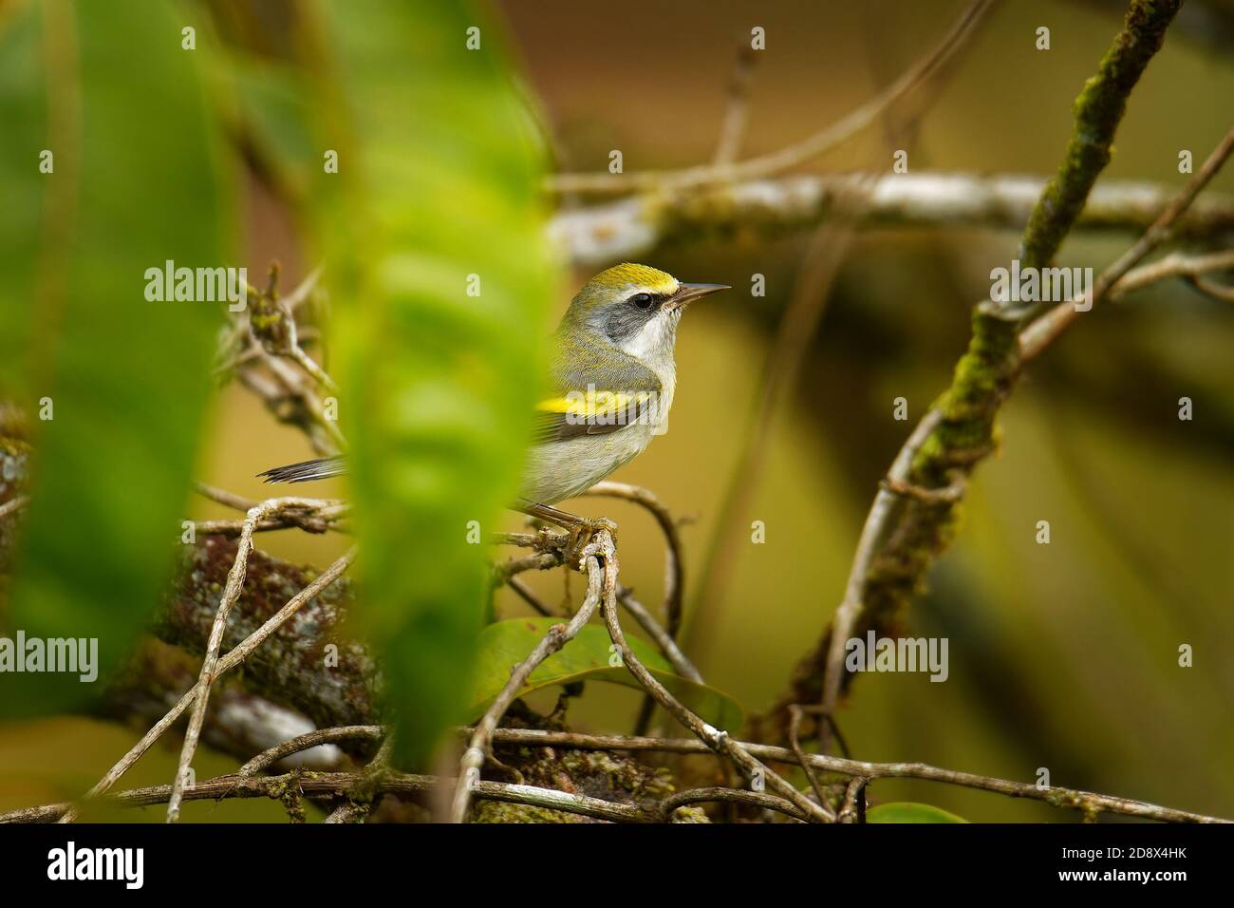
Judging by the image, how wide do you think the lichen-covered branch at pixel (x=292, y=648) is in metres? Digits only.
0.028

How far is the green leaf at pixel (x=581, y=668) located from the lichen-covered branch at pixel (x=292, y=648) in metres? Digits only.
0.061

